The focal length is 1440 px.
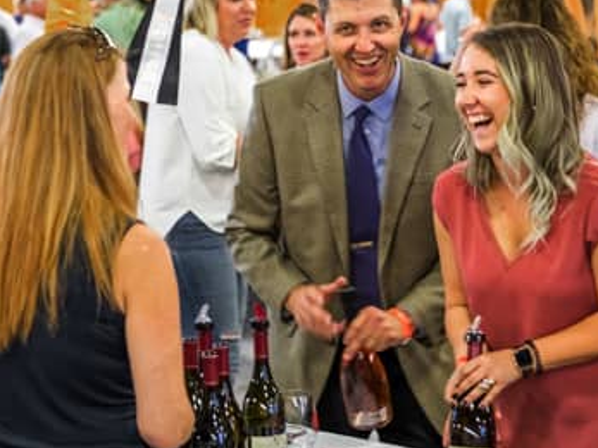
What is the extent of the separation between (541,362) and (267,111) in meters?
0.97

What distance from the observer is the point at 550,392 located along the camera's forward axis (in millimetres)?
2455

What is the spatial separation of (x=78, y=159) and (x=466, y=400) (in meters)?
0.75

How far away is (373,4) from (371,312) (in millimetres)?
642

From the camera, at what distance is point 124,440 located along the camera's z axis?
6.66 feet

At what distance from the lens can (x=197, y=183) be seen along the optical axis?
4405mm

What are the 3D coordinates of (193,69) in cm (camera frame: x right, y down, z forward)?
(-32, -47, 440)

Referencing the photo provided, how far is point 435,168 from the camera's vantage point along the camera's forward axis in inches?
117

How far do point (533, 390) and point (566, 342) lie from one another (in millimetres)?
126

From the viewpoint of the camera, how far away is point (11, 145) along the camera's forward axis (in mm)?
2022

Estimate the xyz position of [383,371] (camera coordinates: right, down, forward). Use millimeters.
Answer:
(161, 283, 2799)

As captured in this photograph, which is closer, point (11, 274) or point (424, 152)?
point (11, 274)

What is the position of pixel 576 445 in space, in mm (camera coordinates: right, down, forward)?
(459, 367, 2445)

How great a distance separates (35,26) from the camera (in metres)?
9.22

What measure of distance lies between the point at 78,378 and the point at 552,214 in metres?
0.87

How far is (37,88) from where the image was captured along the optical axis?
2020mm

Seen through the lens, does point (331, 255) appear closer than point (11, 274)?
No

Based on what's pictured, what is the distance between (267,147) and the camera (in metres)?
3.08

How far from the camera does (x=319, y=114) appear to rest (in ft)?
9.94

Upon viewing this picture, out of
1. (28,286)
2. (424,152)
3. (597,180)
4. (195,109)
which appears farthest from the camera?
(195,109)

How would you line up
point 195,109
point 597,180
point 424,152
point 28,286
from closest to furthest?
point 28,286, point 597,180, point 424,152, point 195,109

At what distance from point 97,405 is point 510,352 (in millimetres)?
713

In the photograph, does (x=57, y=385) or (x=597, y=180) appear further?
(x=597, y=180)
